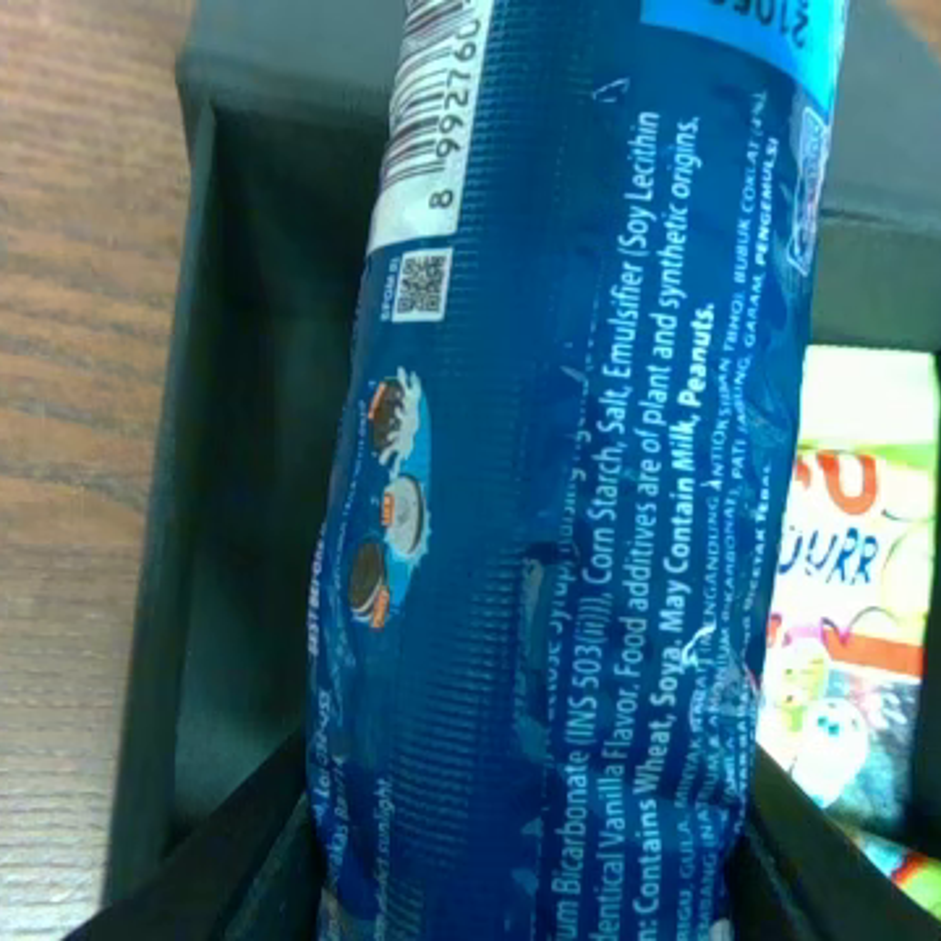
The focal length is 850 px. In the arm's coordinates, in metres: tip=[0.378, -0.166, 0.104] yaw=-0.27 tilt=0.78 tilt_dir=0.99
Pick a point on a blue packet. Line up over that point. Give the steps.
Blue packet: pixel (571, 419)
Going straight down, the gripper lands at: (506, 771)
Gap right in the picture ≈ -0.007 m, ignoring height (the point only appears right of the landing spot because of the viewpoint)
Gap up in the picture ≈ 0.027 m
Picture right, in the arm's axes = (cos(yaw), sin(yaw)) = (cos(-0.27), sin(-0.27)) = (0.964, -0.267)
Picture up, in the arm's axes = (-sin(yaw), cos(yaw)) = (0.267, 0.964)
Move = gap right * picture right + gap up * picture up = -0.007 * (0.964, -0.267) + 0.027 * (0.267, 0.964) = (0.000, 0.028) m
Target = tip + move = (0.378, -0.166) + (0.000, 0.028) = (0.378, -0.138) m
Distance to move = sqrt(0.000^2 + 0.028^2) = 0.028 m
Lined up to begin with (within 0.02 m)? 0.028 >= 0.02, so no
